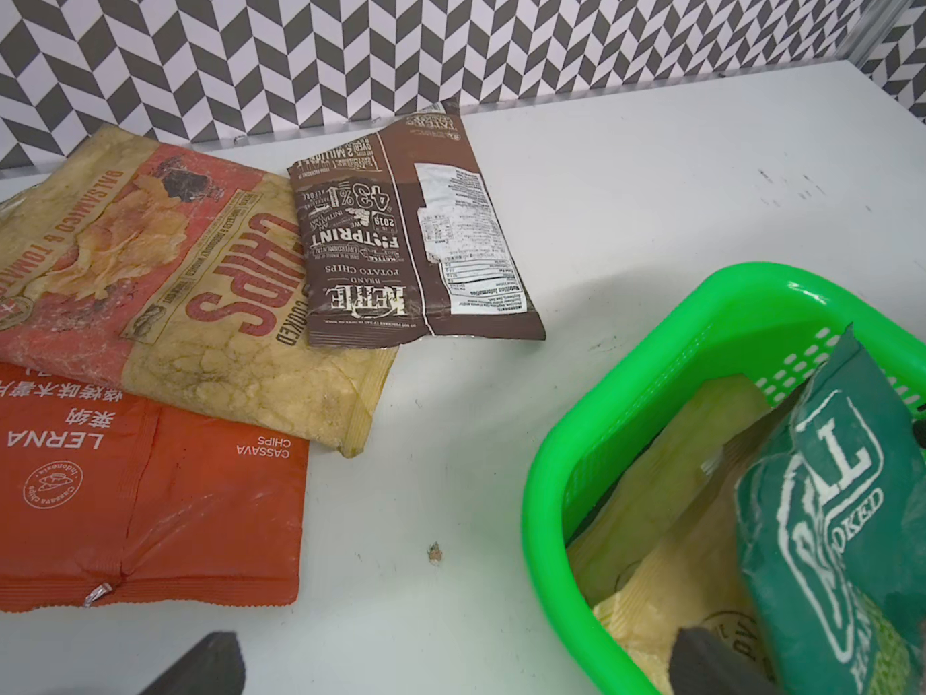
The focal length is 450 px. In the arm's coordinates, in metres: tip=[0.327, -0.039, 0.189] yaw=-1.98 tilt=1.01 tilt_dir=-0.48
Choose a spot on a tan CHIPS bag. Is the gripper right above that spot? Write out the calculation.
Tan CHIPS bag: pixel (141, 287)
Where the gripper would land: (398, 654)
Error right in the picture ≈ -0.167 m
Error up in the picture ≈ 0.186 m
Picture right, in the arm's axes = (cos(yaw), sin(yaw)) = (cos(-1.98), sin(-1.98)) = (-0.398, -0.917)
Picture up, in the arm's axes = (-sin(yaw), cos(yaw)) = (0.917, -0.398)
Move = error right × picture right + error up × picture up = -0.167 × (-0.398, -0.917) + 0.186 × (0.917, -0.398) = (0.237, 0.079) m
Target = tip + move = (0.327, -0.039) + (0.237, 0.079) = (0.564, 0.040) m
Length of the move = √(0.237² + 0.079²) = 0.250 m
Lined up (within 0.02 m)? 0.250 ≥ 0.02, so no
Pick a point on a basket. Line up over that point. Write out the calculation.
Basket: pixel (589, 427)
Where the gripper would land: (398, 654)
Error right in the picture ≈ 0.084 m
Error up in the picture ≈ 0.085 m
Picture right, in the arm's axes = (cos(yaw), sin(yaw)) = (cos(-1.98), sin(-1.98)) = (-0.398, -0.917)
Picture up, in the arm's axes = (-sin(yaw), cos(yaw)) = (0.917, -0.398)
Move = error right × picture right + error up × picture up = 0.084 × (-0.398, -0.917) + 0.085 × (0.917, -0.398) = (0.045, -0.111) m
Target = tip + move = (0.327, -0.039) + (0.045, -0.111) = (0.372, -0.150) m
Length of the move = √(0.045² + (-0.111)²) = 0.120 m
Lined up to begin with (within 0.02 m)? 0.120 ≥ 0.02, so no
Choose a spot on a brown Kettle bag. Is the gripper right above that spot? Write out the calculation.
Brown Kettle bag: pixel (415, 245)
Where the gripper would land: (398, 654)
Error right in the picture ≈ 0.005 m
Error up in the picture ≈ 0.242 m
Picture right, in the arm's axes = (cos(yaw), sin(yaw)) = (cos(-1.98), sin(-1.98)) = (-0.398, -0.917)
Picture up, in the arm's axes = (-sin(yaw), cos(yaw)) = (0.917, -0.398)
Move = error right × picture right + error up × picture up = 0.005 × (-0.398, -0.917) + 0.242 × (0.917, -0.398) = (0.220, -0.101) m
Target = tip + move = (0.327, -0.039) + (0.220, -0.101) = (0.547, -0.140) m
Length of the move = √(0.220² + (-0.101)²) = 0.242 m
Lined up (within 0.02 m)? 0.242 ≥ 0.02, so no
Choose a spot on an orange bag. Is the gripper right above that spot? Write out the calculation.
Orange bag: pixel (85, 511)
Where the gripper would land: (398, 654)
Error right in the picture ≈ -0.163 m
Error up in the picture ≈ 0.059 m
Picture right, in the arm's axes = (cos(yaw), sin(yaw)) = (cos(-1.98), sin(-1.98)) = (-0.398, -0.917)
Picture up, in the arm's axes = (-sin(yaw), cos(yaw)) = (0.917, -0.398)
Move = error right × picture right + error up × picture up = -0.163 × (-0.398, -0.917) + 0.059 × (0.917, -0.398) = (0.119, 0.126) m
Target = tip + move = (0.327, -0.039) + (0.119, 0.126) = (0.446, 0.087) m
Length of the move = √(0.119² + 0.126²) = 0.173 m
Lined up (within 0.02 m)? 0.173 ≥ 0.02, so no
